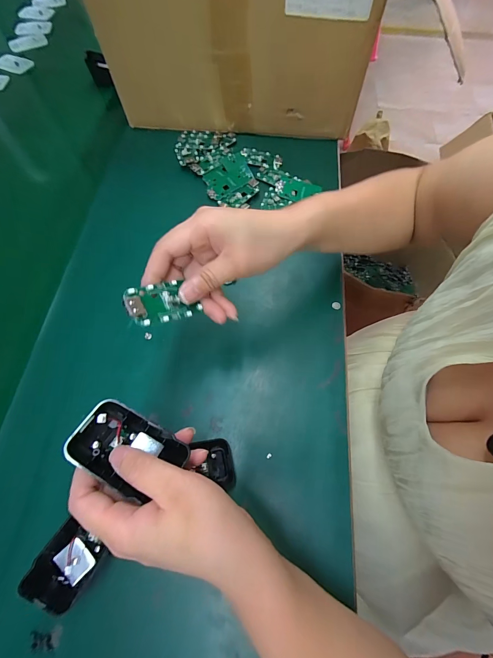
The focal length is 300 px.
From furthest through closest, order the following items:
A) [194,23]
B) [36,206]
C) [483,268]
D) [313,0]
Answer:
1. [36,206]
2. [194,23]
3. [313,0]
4. [483,268]

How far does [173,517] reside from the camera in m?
0.167

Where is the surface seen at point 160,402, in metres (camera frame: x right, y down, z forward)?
(-0.091, 0.080, 0.327)

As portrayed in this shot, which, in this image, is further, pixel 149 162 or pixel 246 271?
pixel 149 162

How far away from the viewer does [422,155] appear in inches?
62.38

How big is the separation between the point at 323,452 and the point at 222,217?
23.3 centimetres

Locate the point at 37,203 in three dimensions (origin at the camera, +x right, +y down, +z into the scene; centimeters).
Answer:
(-76.4, -45.4, 119.5)

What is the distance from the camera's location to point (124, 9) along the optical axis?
405mm

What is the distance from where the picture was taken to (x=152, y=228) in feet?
1.410

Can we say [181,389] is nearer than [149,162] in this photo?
Yes

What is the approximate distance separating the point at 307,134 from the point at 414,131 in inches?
70.83

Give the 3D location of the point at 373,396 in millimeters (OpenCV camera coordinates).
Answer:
(136, 74, 311)

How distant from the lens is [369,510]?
0.277 metres

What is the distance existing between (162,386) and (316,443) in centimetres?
17.9

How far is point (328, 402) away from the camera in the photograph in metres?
0.306

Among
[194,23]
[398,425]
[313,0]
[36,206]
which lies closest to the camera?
[398,425]

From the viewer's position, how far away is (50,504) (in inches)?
11.11

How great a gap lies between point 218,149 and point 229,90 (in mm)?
75

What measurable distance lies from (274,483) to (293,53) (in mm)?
517

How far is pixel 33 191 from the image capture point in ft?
3.808

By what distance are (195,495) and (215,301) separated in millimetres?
148

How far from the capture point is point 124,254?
1.363 ft

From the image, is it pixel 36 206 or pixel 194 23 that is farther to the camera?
pixel 36 206
